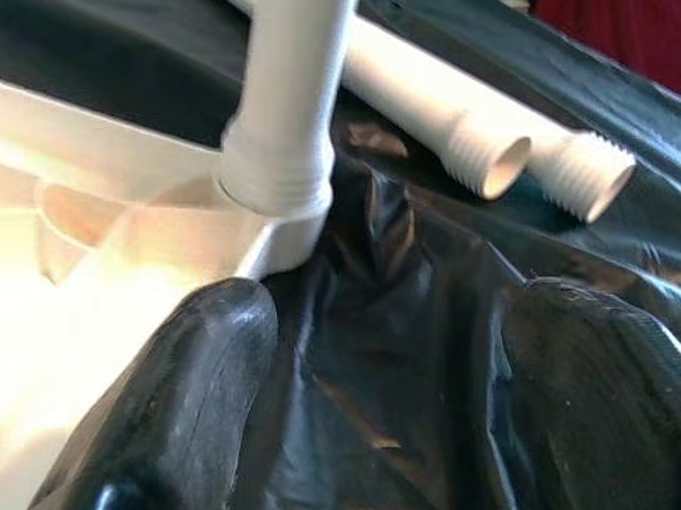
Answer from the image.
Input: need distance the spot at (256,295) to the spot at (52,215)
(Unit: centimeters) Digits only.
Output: 12.5
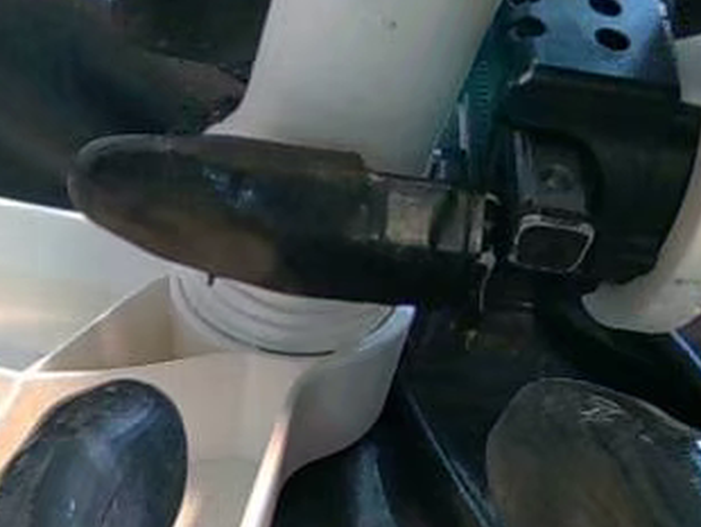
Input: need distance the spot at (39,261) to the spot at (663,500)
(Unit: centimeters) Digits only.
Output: 15.9
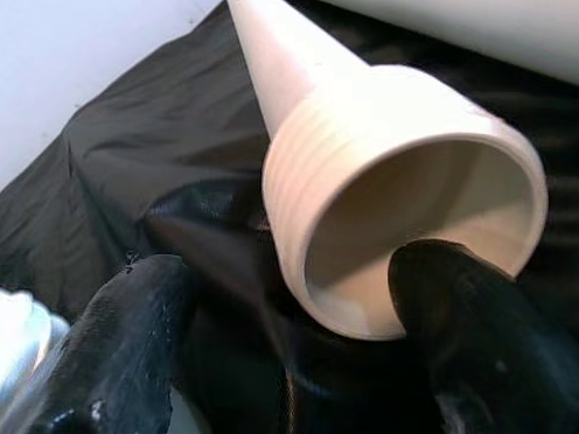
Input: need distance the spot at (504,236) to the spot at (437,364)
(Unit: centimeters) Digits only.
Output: 3.1
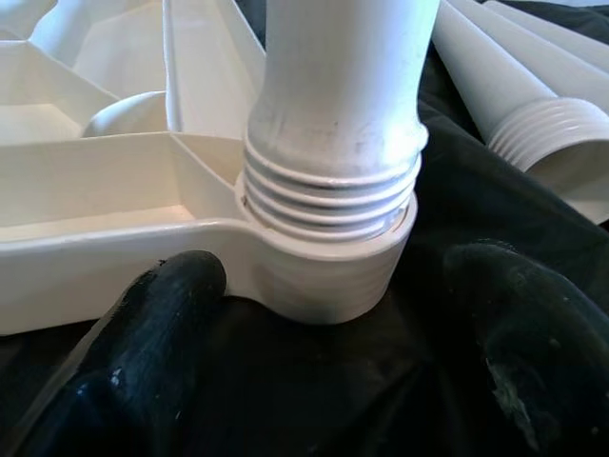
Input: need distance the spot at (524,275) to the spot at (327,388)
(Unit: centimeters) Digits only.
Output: 5.3
